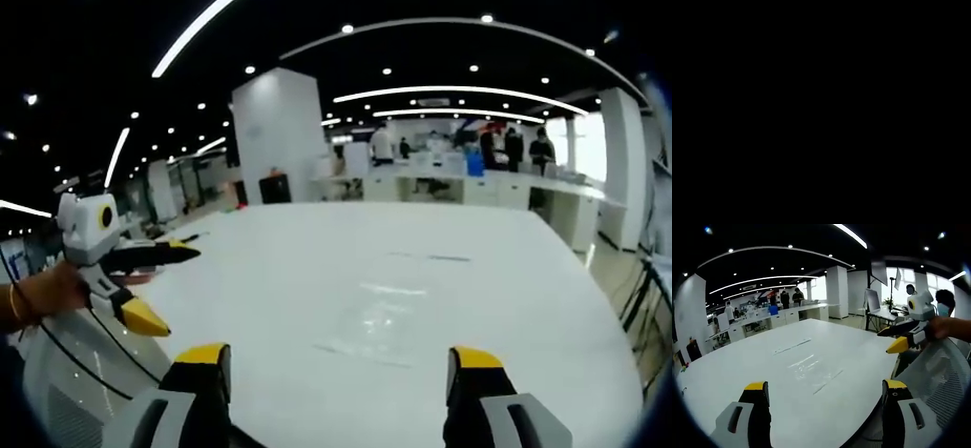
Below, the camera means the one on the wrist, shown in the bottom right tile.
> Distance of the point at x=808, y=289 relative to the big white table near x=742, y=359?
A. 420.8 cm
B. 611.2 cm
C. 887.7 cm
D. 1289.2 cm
B.
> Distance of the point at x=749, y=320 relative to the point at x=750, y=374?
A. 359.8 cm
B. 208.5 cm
B.
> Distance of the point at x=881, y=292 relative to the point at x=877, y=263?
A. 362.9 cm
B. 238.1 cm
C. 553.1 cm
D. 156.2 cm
A.
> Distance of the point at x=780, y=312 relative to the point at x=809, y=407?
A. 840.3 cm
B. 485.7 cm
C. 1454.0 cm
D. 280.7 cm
D.
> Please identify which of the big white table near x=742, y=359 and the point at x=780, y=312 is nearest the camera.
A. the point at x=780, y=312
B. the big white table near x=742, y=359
B.
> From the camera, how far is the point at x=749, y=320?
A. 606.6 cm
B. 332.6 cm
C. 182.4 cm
C.
